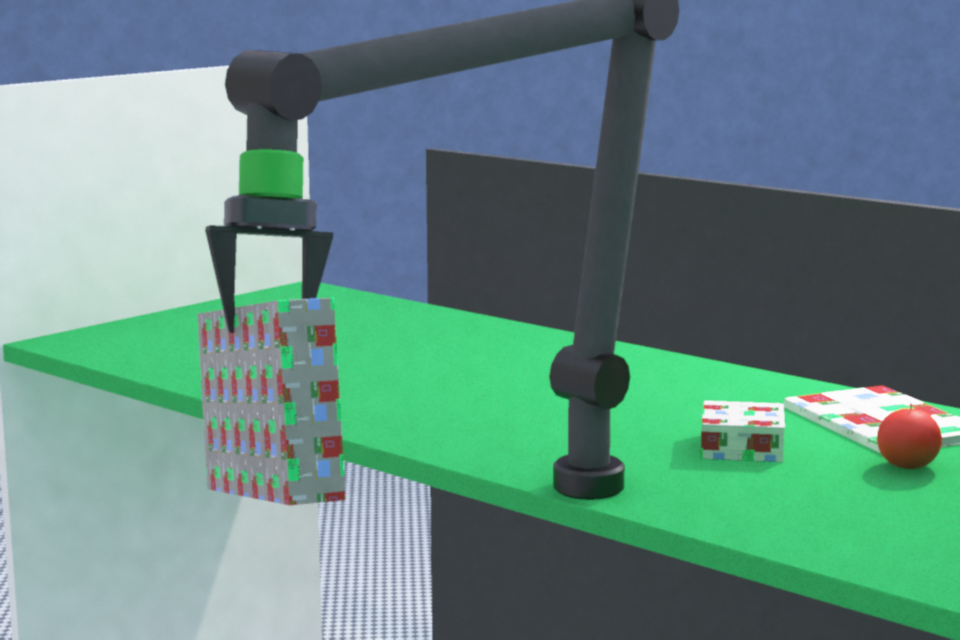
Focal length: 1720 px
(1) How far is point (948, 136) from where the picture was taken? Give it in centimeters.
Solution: 569 cm
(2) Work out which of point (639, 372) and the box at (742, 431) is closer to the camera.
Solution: the box at (742, 431)
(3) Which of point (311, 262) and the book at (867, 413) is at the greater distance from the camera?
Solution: the book at (867, 413)
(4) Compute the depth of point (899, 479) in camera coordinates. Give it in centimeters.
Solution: 214 cm
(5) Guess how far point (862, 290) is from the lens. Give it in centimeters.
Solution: 293 cm
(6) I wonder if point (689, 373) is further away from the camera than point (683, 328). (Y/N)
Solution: N
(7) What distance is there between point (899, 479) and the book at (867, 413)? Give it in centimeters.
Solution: 25 cm
